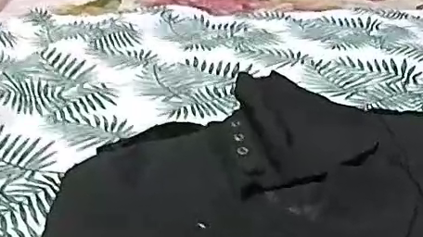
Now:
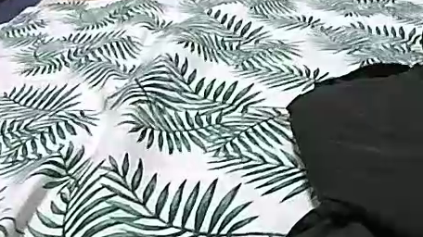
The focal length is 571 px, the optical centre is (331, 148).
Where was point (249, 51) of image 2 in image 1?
[68, 98]
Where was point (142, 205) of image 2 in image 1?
out of view
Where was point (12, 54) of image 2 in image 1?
out of view
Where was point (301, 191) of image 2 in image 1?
out of view
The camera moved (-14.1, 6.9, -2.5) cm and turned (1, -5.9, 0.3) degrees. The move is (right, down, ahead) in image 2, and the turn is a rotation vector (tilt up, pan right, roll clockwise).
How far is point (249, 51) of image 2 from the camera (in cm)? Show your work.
Match in image 1: (68, 98)
Lens distortion: too large to triangulate
Depth ≈ 65.4 cm
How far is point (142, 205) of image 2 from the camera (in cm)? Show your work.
Match in image 1: out of view, so can't triangulate
Depth ≈ 35.8 cm
